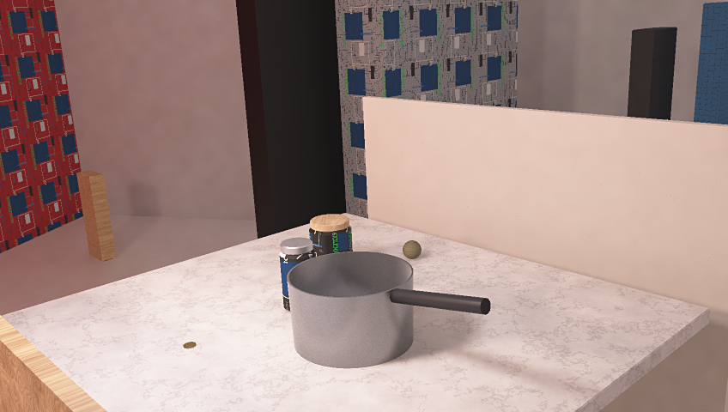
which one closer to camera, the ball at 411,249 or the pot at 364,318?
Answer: The pot.
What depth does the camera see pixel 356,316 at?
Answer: Roughly 3.3 ft.
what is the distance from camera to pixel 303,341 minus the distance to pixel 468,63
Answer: Roughly -5.9 ft.
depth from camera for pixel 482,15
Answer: Roughly 9.4 ft.
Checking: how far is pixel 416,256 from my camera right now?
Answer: Roughly 4.8 ft.
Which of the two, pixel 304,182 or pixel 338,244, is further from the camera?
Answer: Pixel 304,182.
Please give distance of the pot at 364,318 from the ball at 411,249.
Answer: Roughly 1.5 ft.
